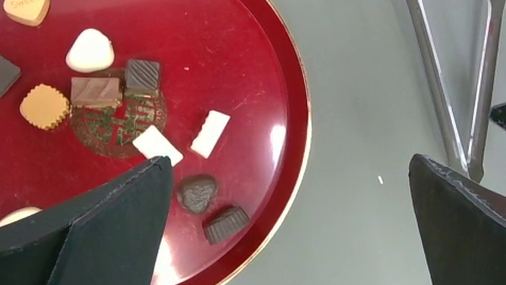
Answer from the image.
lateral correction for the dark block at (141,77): left 4 inches
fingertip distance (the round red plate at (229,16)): 10 inches
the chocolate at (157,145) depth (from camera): 12 inches
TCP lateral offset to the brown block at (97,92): left 6 inches
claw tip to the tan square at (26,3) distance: 10 inches
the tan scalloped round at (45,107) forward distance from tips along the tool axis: 4 inches
